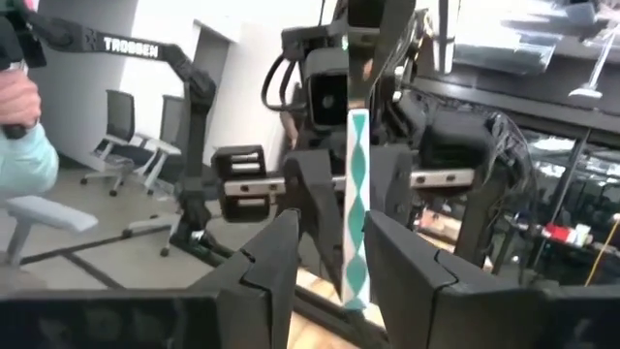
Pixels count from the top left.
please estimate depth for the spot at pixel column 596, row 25 The depth is 300 cm.
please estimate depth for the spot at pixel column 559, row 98 The depth is 430 cm.
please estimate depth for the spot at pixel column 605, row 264 The depth is 339 cm.
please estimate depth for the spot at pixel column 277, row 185 The depth is 23 cm.
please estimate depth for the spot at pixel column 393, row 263 The depth is 8 cm.
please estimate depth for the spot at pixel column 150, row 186 The depth is 259 cm.
